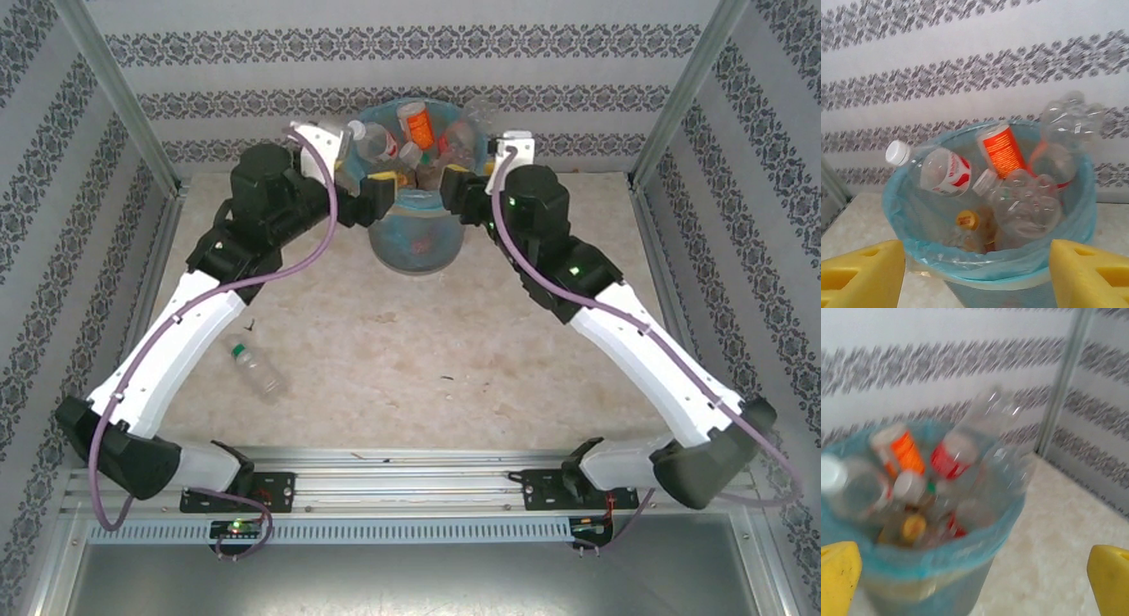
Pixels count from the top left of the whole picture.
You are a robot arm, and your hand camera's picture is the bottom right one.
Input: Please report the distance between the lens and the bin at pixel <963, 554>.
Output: roughly 9.4 inches
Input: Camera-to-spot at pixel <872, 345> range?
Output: roughly 16.6 inches
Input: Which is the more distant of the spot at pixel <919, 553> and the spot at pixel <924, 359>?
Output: the spot at pixel <924, 359>
